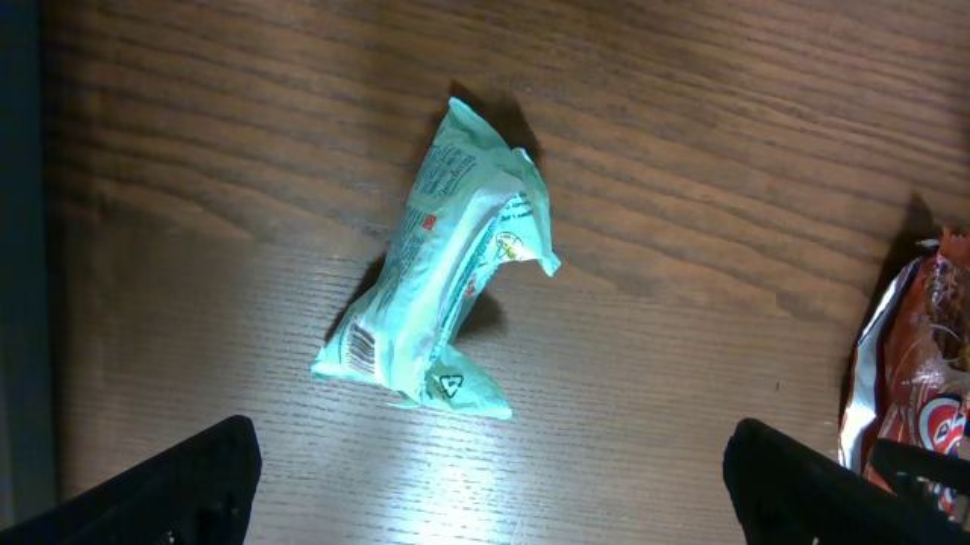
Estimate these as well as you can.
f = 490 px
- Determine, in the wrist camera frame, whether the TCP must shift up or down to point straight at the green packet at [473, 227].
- Up.
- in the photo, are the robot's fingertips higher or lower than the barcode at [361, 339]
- Lower.
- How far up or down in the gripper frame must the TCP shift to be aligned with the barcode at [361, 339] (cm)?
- Down by 3.0 centimeters.
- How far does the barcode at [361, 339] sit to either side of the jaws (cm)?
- Left by 4.6 centimeters.
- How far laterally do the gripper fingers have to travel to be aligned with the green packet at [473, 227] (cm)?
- Left by 0.5 centimeters.
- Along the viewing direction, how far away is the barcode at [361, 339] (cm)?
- ~18.2 centimeters.
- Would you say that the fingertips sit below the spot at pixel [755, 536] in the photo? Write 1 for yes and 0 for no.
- 0.
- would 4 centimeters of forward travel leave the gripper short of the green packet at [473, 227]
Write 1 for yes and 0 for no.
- 1
